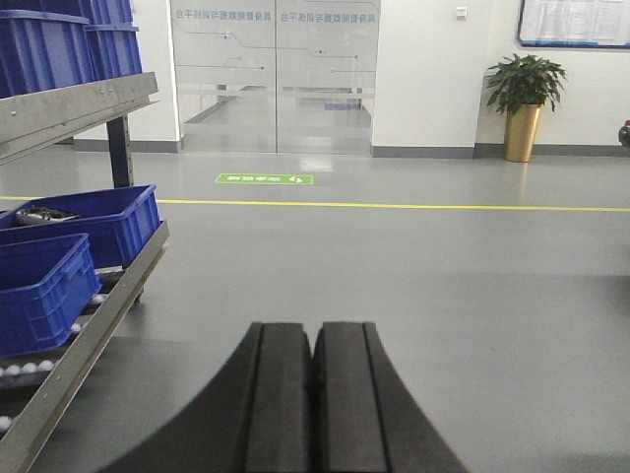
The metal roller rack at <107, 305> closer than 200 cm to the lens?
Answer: yes
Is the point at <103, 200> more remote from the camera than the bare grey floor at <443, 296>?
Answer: no
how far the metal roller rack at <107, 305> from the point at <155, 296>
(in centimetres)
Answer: 77.0 cm
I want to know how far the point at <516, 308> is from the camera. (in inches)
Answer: 76.8 in
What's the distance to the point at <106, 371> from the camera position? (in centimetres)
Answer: 152.2 cm
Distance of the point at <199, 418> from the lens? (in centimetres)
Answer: 8.7 cm
